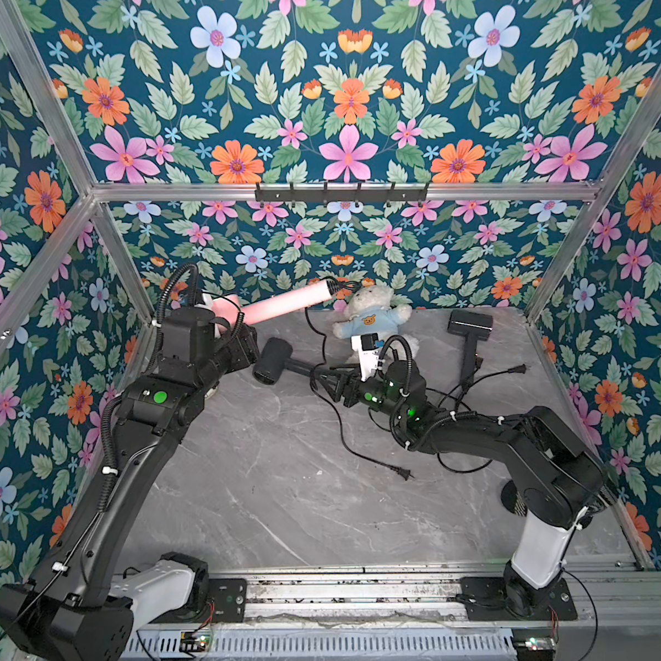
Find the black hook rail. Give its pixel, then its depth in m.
(293, 195), 0.941 m
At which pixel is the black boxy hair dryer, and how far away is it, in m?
(475, 325), 1.122 m
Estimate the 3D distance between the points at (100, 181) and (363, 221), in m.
0.633
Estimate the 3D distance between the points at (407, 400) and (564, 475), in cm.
28.3
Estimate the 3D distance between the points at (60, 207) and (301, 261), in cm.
57.3
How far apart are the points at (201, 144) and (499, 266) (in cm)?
83.7
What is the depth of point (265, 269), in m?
1.145
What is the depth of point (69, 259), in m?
0.910
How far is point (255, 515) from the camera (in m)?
0.857
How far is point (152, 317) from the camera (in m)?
1.247
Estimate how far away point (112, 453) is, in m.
0.447
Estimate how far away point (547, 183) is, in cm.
95.0
